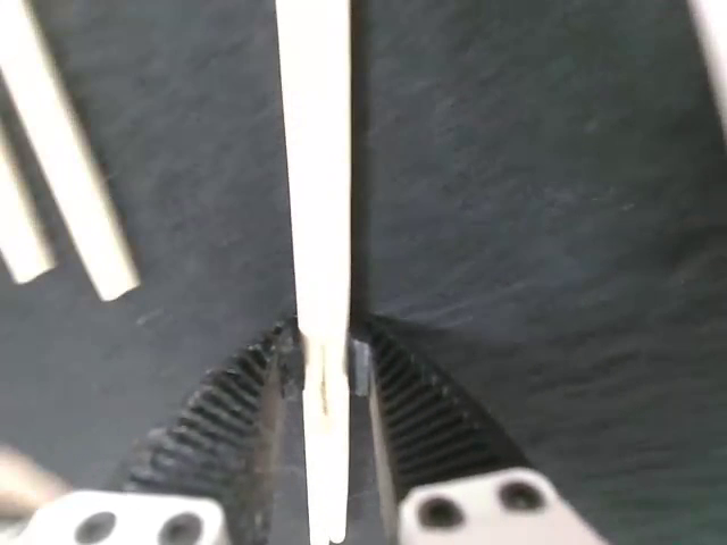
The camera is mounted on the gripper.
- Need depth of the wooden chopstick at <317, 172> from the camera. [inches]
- 4.0 in
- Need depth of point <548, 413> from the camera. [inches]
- 5.2 in
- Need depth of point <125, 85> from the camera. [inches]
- 4.0 in
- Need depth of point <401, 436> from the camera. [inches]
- 3.7 in
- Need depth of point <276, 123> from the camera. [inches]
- 4.0 in
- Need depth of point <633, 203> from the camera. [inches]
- 4.0 in
